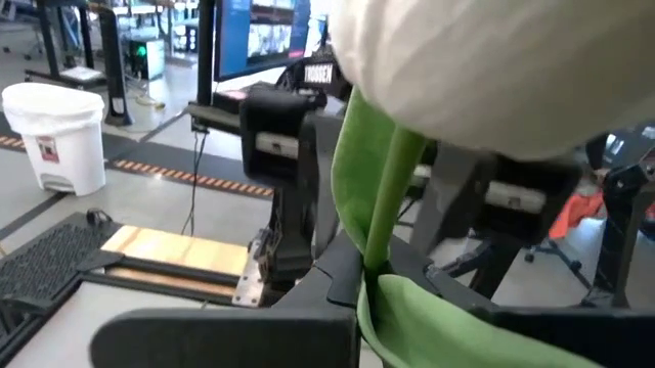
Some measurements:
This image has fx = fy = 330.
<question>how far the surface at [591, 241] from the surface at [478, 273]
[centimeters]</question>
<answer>~285.2 centimeters</answer>
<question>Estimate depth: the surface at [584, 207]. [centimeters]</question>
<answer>196.4 centimeters or so.</answer>
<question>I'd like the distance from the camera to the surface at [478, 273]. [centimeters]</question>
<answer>About 54.3 centimeters.</answer>
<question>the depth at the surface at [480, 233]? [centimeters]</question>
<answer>About 18.6 centimeters.</answer>
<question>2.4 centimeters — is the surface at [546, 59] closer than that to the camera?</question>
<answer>no</answer>
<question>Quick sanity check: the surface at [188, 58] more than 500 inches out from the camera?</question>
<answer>no</answer>
